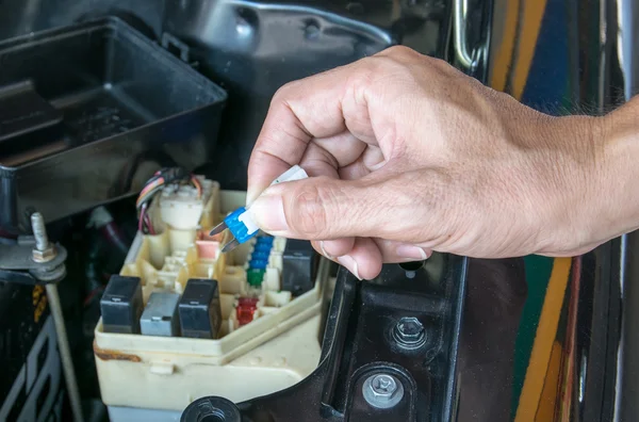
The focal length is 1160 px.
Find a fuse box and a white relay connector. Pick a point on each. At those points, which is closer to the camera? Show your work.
Fuse box: pixel (207, 313), depth: about 54.7 cm
White relay connector: pixel (185, 204), depth: about 62.4 cm
Comparison: 54.7 < 62.4
Closer to the camera: fuse box
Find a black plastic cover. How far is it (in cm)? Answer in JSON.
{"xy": [200, 309], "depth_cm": 54.6}
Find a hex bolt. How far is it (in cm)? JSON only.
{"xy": [42, 240], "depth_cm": 56.6}
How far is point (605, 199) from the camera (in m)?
0.49
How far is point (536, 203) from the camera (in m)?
0.48
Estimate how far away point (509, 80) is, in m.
0.58
